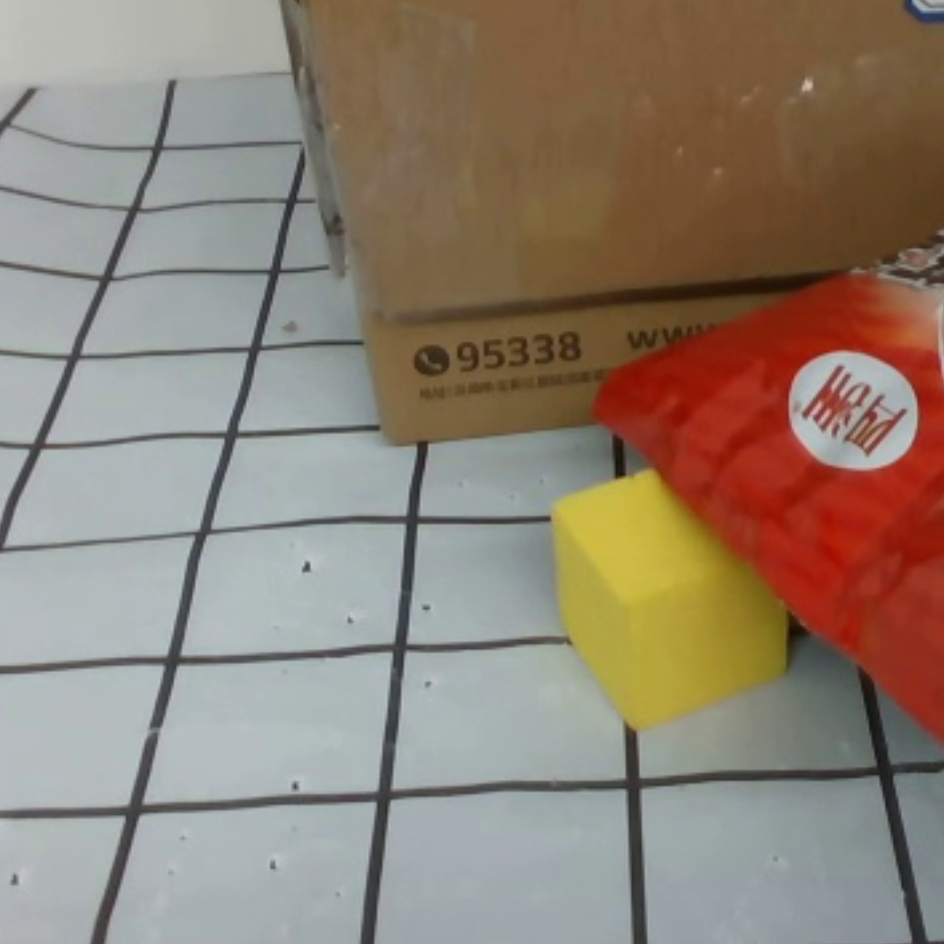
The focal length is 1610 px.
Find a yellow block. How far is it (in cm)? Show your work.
Location: (664, 597)
Edge pixels: (622, 480), (708, 704)
Span in the image = sqrt((708 - 622)**2 + (704 - 480)**2) = 240 px
Physical span ~ 4.6 cm
Distance from the camera = focal length * physical span / span in the image = 1610 * 4.6 / 240 = 30.9 cm
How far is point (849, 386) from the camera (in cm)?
27.6
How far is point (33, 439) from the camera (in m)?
0.395
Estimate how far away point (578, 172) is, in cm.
34.1
